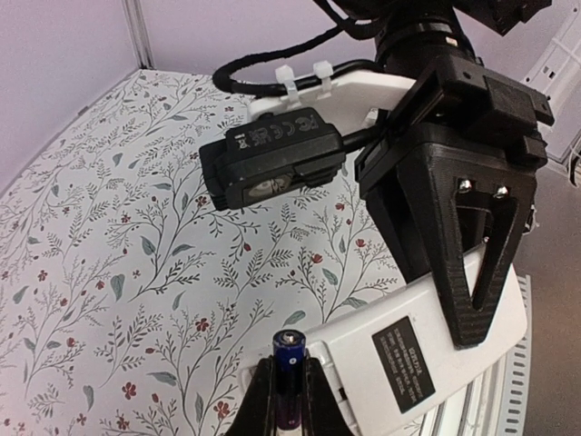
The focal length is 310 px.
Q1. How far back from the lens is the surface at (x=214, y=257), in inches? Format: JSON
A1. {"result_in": 13.4}

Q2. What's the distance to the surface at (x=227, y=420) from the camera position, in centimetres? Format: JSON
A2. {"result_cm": 23.6}

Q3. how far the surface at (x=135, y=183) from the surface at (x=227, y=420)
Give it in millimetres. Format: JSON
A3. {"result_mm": 331}

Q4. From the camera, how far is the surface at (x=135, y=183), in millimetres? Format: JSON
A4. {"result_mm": 408}

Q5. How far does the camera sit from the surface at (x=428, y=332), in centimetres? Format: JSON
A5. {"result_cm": 10.5}

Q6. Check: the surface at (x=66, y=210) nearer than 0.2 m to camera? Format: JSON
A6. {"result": false}

